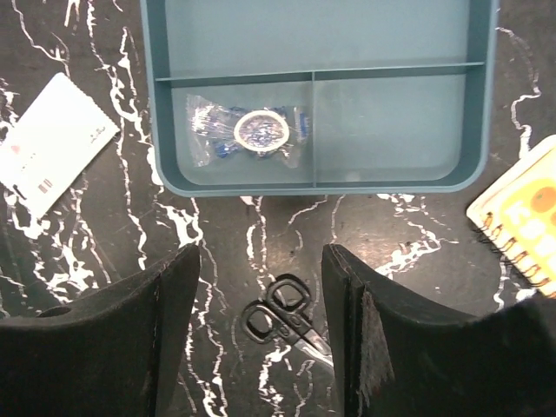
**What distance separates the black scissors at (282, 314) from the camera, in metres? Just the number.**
0.272

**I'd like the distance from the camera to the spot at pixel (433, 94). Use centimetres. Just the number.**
23.2

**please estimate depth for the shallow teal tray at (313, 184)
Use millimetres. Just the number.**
240

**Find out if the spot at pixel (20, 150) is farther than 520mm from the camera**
no

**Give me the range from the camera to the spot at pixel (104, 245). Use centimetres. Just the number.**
27.6

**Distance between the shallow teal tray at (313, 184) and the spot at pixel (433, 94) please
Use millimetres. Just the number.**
103

